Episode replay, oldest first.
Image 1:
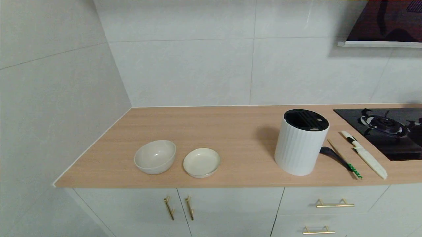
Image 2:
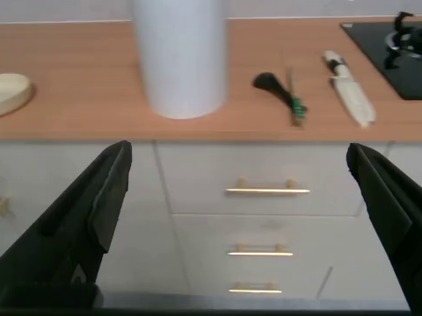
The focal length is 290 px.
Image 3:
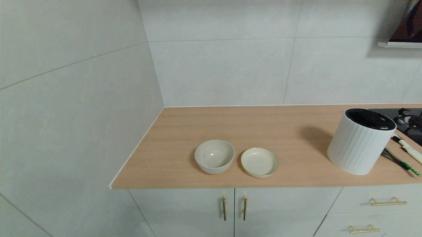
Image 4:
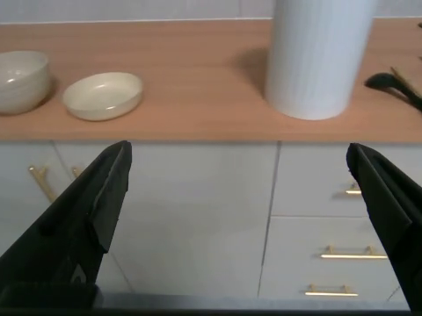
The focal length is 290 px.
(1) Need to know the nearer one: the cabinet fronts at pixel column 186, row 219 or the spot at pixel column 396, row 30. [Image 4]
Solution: The cabinet fronts at pixel column 186, row 219.
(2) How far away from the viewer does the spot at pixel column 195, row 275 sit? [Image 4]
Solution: 77.9 cm.
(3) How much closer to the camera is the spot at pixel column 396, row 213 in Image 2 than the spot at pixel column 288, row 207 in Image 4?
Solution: 46.9 cm.
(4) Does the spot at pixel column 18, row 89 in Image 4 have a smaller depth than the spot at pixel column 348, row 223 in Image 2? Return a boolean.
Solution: True
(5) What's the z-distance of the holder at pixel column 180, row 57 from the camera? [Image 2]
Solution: 39.4 cm.
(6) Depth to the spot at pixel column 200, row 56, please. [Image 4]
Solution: 62.3 cm.
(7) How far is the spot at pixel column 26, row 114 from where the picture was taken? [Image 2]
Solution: 49.6 cm.
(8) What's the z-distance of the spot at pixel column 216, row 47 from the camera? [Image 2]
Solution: 40.7 cm.
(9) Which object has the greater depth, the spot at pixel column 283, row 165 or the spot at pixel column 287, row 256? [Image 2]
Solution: The spot at pixel column 287, row 256.
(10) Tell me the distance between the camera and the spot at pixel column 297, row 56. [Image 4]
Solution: 38.9 cm.
